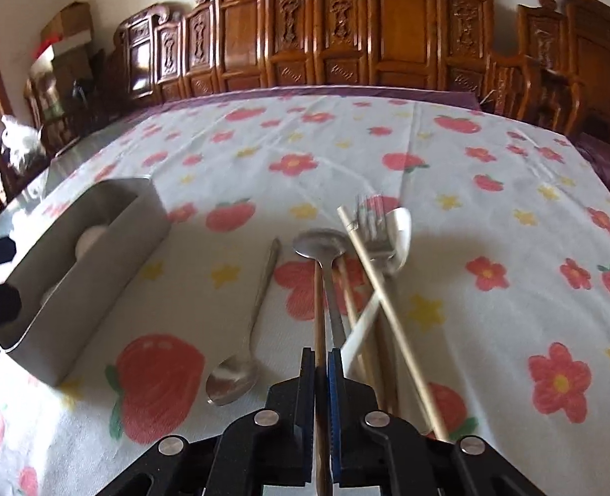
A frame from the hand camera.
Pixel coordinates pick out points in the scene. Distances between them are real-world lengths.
distance between the point at (170,214) and the point at (145,350) - 16.7 centimetres.
the point at (566,264) z-depth - 19.3 centimetres.
range to the point at (215,314) - 20.4 centimetres.
